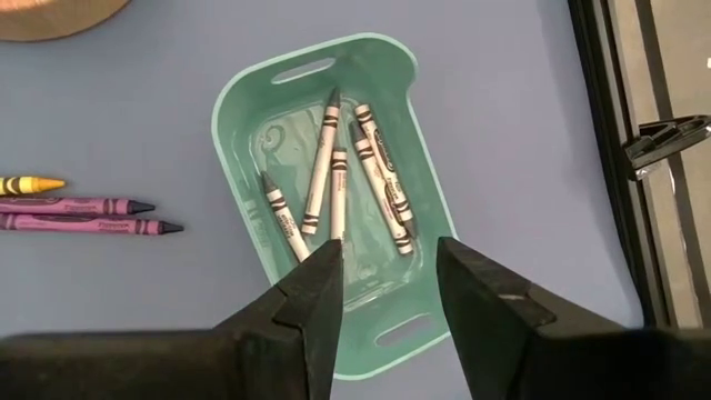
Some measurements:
**Is the teal tray at (x=428, y=190) sitting left or right of the fingertips? Tell me briefly.**
Right for the teal tray at (x=428, y=190).

**How far should I advance the hand so its fingertips are level with the teal tray at (x=428, y=190)? Tell me briefly.**
11.1 cm along the approach axis.

